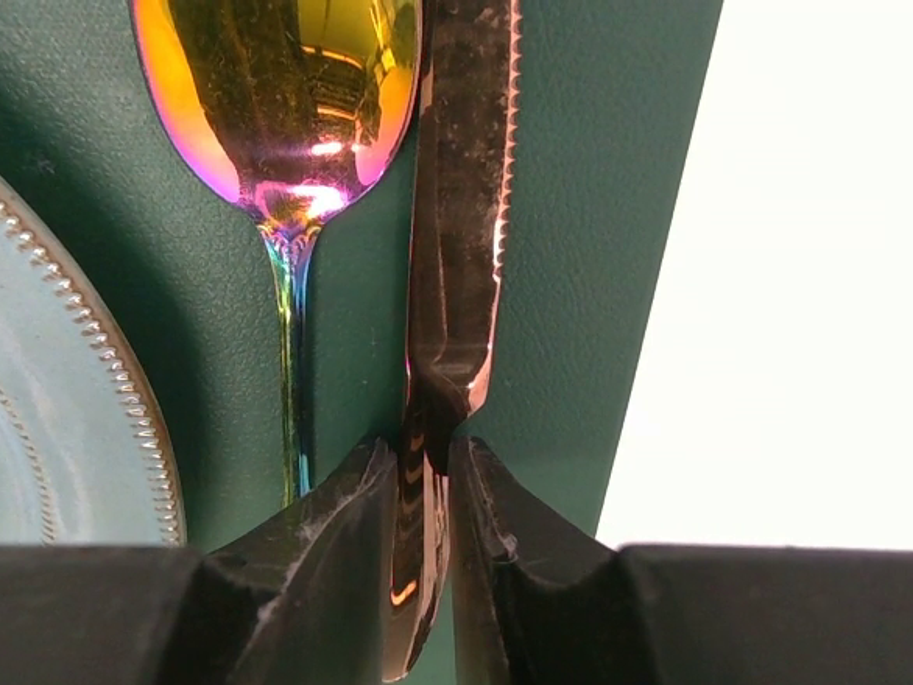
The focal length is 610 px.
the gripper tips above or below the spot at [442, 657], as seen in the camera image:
Above.
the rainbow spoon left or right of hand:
Left.
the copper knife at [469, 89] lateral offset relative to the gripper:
Right: 1 cm.
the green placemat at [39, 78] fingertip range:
11 cm.
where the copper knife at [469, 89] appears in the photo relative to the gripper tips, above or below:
Above.
